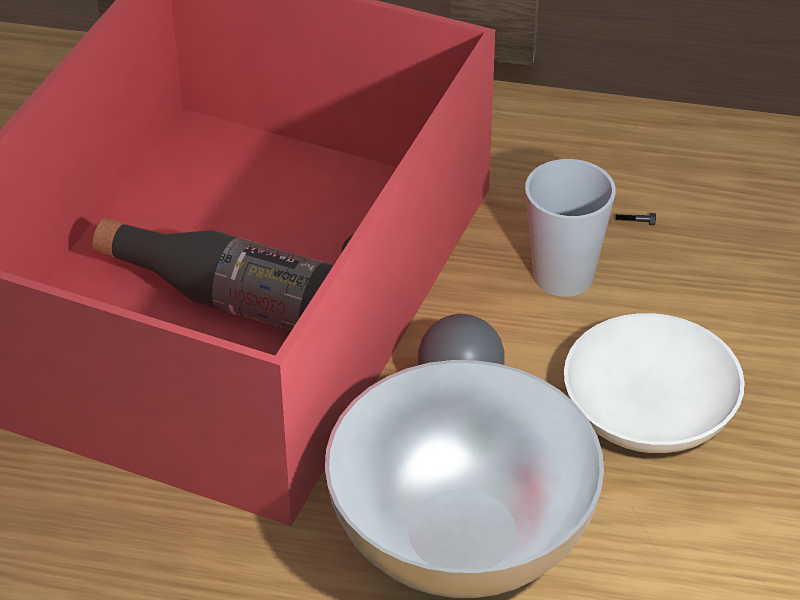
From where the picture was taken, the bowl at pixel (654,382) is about 4.9 ft away.
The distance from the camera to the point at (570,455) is 4.5 ft.
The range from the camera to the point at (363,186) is 5.4 ft.
